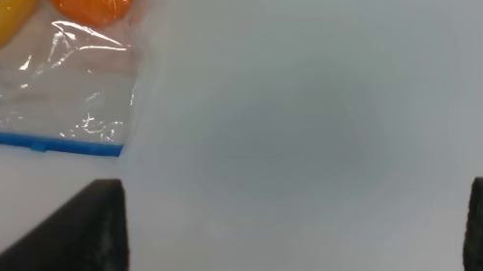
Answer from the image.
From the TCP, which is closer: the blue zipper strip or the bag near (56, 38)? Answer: It would be the blue zipper strip.
